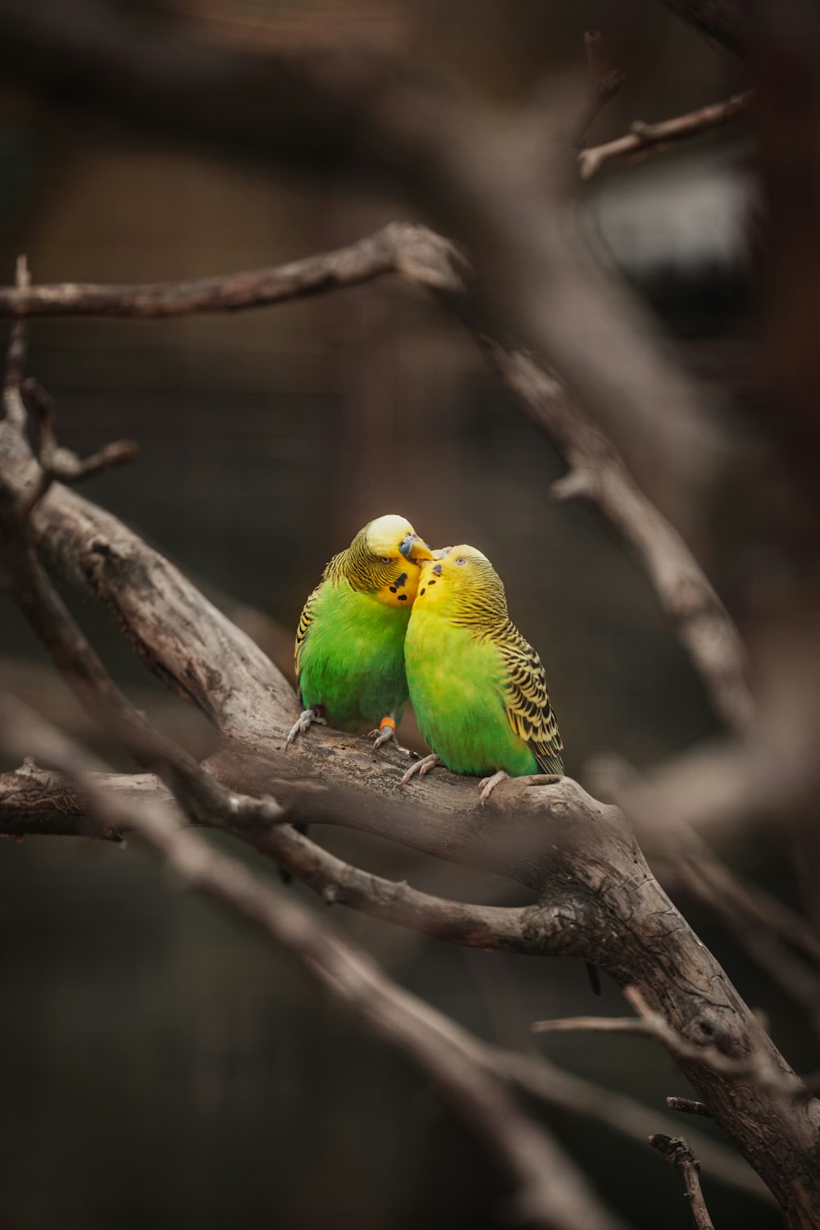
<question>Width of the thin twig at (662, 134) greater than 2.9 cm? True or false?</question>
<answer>False</answer>
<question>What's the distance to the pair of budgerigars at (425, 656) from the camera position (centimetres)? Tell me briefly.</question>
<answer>Maybe 76.8 cm.</answer>
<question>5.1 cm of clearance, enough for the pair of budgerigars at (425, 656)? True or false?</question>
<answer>False</answer>
